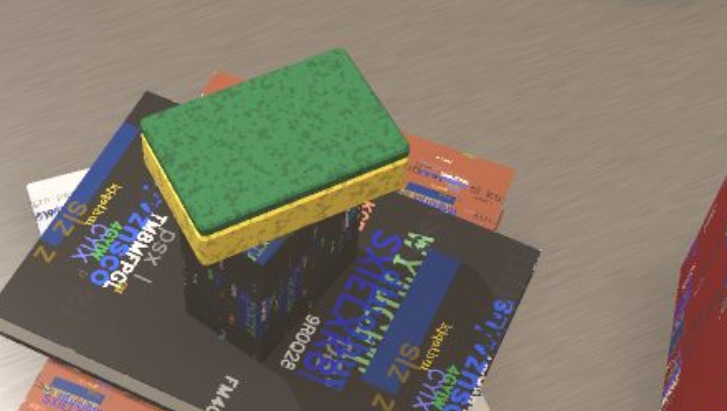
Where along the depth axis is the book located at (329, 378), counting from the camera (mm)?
553 mm
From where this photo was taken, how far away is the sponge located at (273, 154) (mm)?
489 mm
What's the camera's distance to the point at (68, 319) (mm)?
561 mm
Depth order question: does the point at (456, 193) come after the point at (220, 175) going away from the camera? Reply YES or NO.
YES
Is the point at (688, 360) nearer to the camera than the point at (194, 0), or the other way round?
the point at (688, 360)
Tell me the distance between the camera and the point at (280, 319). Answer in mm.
543 mm
